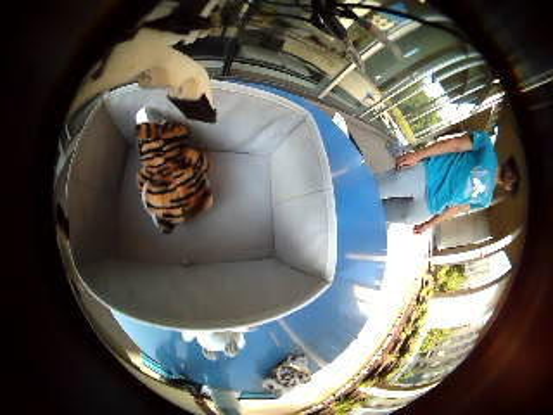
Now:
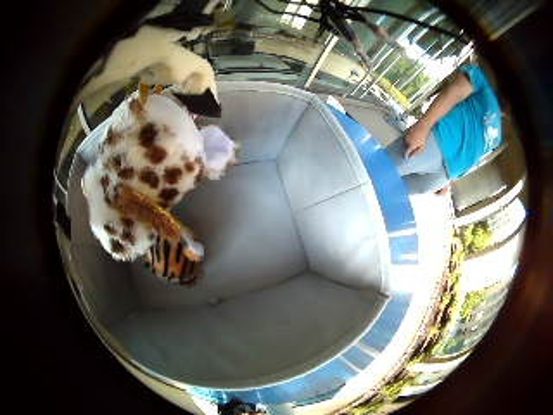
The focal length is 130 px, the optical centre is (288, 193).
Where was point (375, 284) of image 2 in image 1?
[321, 270]
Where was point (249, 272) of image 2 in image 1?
[222, 243]
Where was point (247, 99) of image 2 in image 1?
[258, 104]
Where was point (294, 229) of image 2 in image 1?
[270, 217]
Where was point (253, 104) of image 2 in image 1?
[261, 108]
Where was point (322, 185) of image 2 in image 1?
[298, 184]
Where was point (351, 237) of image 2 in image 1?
[310, 229]
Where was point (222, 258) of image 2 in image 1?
[202, 226]
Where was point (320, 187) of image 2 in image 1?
[297, 186]
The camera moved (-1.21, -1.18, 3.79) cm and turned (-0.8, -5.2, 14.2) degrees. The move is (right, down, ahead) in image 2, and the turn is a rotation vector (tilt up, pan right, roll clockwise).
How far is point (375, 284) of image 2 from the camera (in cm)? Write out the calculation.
Same point in image 1: (321, 270)
Lens distortion: too large to triangulate
Depth by eye ≈ 9.2 cm
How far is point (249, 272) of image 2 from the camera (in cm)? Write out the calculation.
Same point in image 1: (222, 243)
Lens distortion: too large to triangulate
Depth by eye ≈ 17.3 cm
